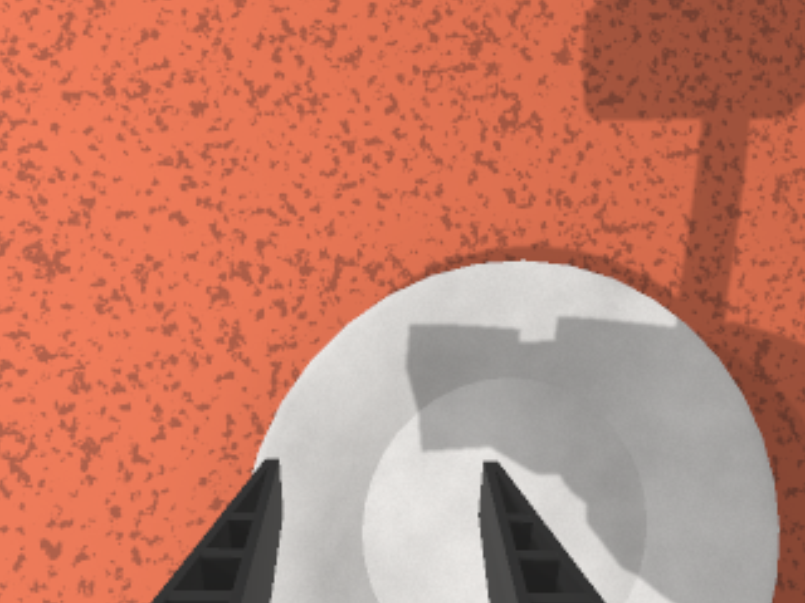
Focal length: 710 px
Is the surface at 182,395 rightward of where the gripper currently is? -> no
